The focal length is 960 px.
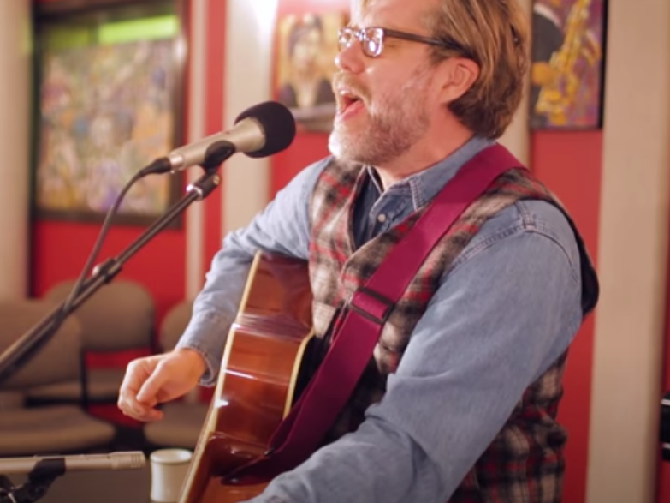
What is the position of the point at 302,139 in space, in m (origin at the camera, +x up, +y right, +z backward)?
(0.49, -0.14, -4.23)

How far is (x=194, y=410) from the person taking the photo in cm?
398

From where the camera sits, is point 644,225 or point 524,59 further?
point 644,225

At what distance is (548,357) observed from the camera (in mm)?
1521

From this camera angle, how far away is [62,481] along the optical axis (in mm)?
2583

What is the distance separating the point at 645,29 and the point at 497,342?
1940 millimetres

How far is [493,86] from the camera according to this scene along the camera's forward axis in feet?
5.69

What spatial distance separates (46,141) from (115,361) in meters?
1.41

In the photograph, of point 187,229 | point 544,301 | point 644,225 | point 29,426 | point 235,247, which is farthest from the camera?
point 187,229

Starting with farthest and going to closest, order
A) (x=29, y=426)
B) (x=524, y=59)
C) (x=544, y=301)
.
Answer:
(x=29, y=426)
(x=524, y=59)
(x=544, y=301)

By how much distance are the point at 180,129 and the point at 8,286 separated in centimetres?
154

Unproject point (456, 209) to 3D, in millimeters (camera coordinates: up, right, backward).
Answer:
(69, 199, -1573)

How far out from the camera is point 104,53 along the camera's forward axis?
5.29 m

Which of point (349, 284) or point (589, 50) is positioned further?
point (589, 50)

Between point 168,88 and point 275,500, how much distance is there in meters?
3.94

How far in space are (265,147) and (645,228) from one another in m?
1.79

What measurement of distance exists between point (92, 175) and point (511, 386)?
4.35 m

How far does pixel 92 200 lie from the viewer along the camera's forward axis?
17.7ft

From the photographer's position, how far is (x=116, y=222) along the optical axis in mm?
5200

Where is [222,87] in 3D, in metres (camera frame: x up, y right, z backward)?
(0.79, -0.54, -4.61)

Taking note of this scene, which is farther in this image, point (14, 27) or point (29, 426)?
point (14, 27)

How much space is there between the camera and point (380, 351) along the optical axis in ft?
5.25

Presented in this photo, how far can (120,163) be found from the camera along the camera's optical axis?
5.23m
